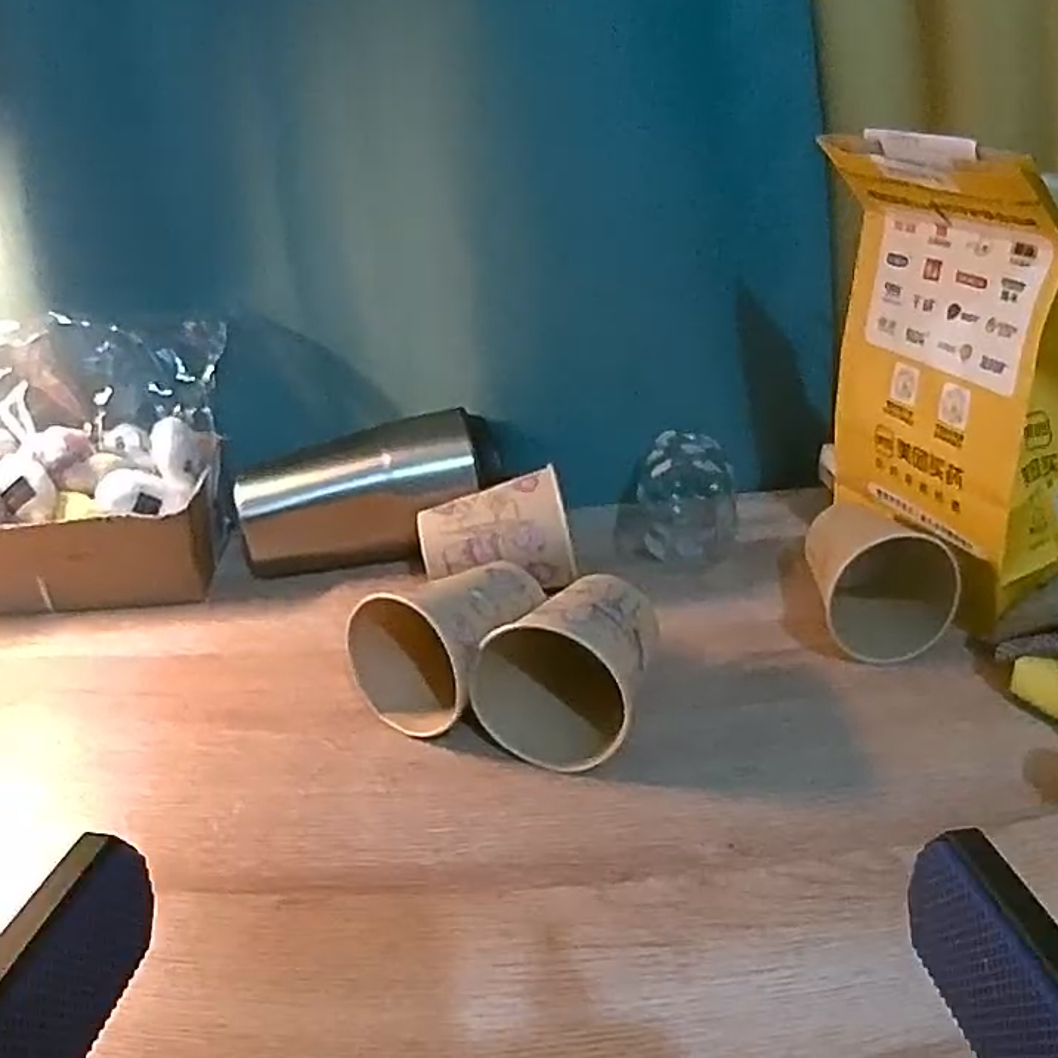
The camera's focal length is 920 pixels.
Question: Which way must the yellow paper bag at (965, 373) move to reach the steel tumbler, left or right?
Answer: Left

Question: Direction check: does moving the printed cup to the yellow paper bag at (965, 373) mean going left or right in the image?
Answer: Right

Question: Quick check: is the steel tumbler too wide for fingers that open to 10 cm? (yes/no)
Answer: No

